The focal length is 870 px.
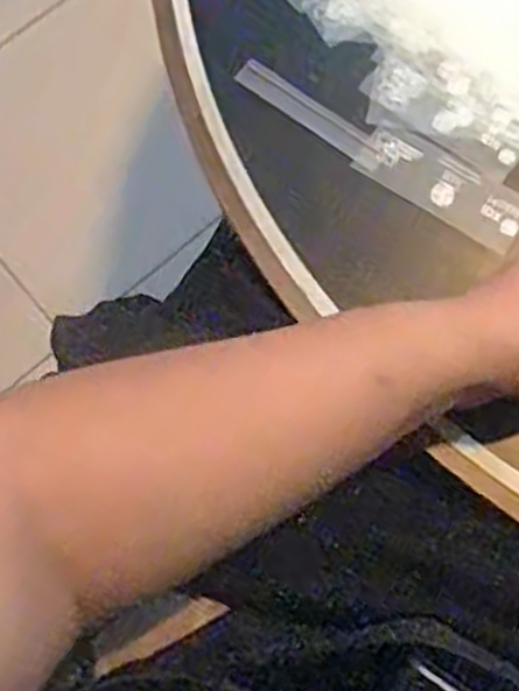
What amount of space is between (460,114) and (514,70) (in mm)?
44

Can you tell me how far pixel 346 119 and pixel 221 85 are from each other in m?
0.078

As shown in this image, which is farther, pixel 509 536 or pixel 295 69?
pixel 295 69

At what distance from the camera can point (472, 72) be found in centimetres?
51.2

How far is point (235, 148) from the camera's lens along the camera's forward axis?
0.510 metres

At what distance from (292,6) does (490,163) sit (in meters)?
0.158

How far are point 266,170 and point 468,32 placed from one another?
0.499ft

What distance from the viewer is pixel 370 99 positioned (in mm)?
514

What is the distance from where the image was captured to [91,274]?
45.70 inches

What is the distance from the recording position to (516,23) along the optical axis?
516 mm

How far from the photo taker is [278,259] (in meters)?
0.493

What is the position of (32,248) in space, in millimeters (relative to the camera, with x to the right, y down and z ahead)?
(-298, -128, 1172)

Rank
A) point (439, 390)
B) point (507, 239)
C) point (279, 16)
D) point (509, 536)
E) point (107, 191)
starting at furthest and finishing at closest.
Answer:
point (107, 191) > point (279, 16) > point (507, 239) > point (509, 536) > point (439, 390)

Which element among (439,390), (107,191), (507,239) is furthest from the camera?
(107,191)

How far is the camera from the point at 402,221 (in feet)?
1.619

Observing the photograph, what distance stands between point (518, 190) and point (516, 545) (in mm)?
199

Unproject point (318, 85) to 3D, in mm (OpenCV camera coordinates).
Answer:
(36, -156, 518)

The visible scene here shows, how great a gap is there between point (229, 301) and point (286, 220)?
0.080m

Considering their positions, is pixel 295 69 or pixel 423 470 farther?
pixel 295 69

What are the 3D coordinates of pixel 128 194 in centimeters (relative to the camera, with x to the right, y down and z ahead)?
(-17.1, -20.1, 116.4)

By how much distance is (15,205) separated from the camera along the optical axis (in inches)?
46.29

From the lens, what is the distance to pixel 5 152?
3.902 ft

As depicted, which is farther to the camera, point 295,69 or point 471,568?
point 295,69
